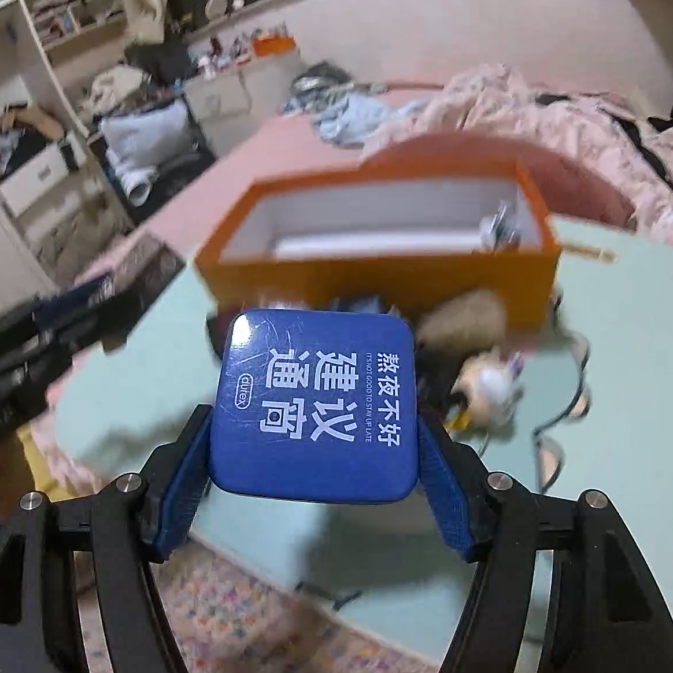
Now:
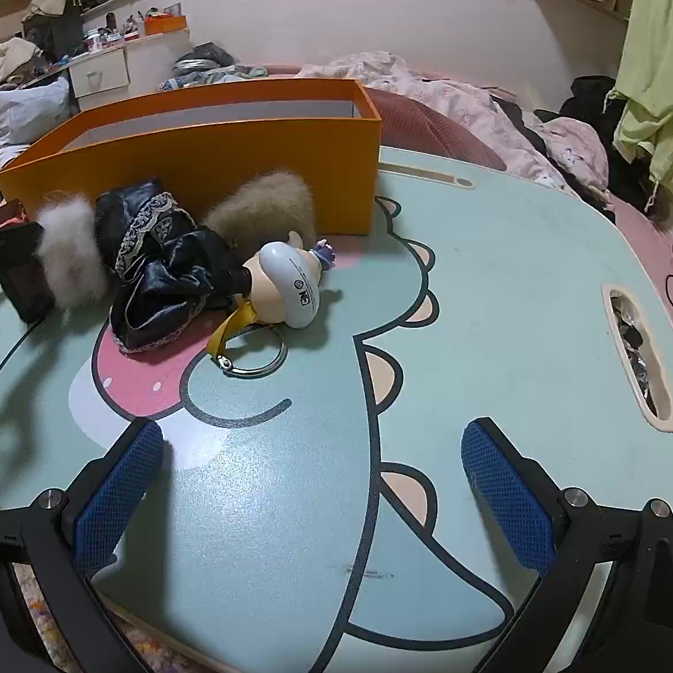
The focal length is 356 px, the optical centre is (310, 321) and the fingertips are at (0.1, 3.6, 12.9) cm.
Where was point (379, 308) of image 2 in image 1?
[550, 402]
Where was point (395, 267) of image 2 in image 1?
[561, 363]
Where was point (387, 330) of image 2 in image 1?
[556, 422]
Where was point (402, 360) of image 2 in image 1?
[565, 444]
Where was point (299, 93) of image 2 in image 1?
[466, 174]
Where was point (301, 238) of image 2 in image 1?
[499, 350]
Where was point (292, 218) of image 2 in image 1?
[495, 338]
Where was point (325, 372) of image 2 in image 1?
[515, 457]
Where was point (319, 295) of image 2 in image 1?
[512, 400]
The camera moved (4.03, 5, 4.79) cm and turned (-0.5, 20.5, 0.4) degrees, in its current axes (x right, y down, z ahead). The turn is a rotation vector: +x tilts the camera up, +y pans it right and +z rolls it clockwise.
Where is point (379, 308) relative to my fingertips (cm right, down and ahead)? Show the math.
In image 1: (550, 402)
Lens distortion: too large to triangulate
Depth: about 15.7 cm
Right of the camera = (x - centre x) * depth / focal length = (379 - 310) * 15.7 / 356 = 3.0 cm
Down from the camera = (y - centre y) * depth / focal length = (308 - 321) * 15.7 / 356 = -0.6 cm
Offset = (right, down, depth) - fingertips = (3.0, -0.6, 15.7) - (0.1, 3.6, 12.9) = (2.9, -4.2, 2.8) cm
Between the fingers? no
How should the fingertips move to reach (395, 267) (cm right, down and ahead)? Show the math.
In image 1: (561, 363)
Lens distortion: too large to triangulate
Depth: about 17.6 cm
Right of the camera = (x - centre x) * depth / focal length = (395 - 310) * 17.6 / 356 = 4.2 cm
Down from the camera = (y - centre y) * depth / focal length = (267 - 321) * 17.6 / 356 = -2.7 cm
Offset = (right, down, depth) - fingertips = (4.2, -2.7, 17.6) - (0.1, 3.6, 12.9) = (4.1, -6.3, 4.7) cm
Between the fingers? no
